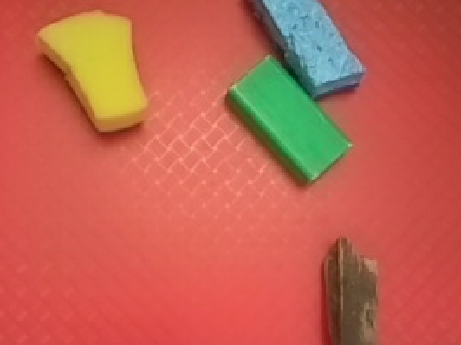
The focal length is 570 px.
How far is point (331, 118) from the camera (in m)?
0.293
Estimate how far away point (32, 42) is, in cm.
29.3
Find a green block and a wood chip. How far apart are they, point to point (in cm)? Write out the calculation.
Green block: pixel (288, 118), depth ≈ 27.8 cm
Wood chip: pixel (352, 309), depth ≈ 26.9 cm
Offset in the image plane ≈ 9.6 cm
Depth offset = 27.8 - 26.9 = 0.9 cm
Distance = √(offset in the image plane² + depth offset²) = √(9.6² + 0.9²) = 9.6 cm
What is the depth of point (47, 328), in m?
0.280
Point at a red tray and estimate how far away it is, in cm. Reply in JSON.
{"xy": [156, 276], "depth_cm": 28.4}
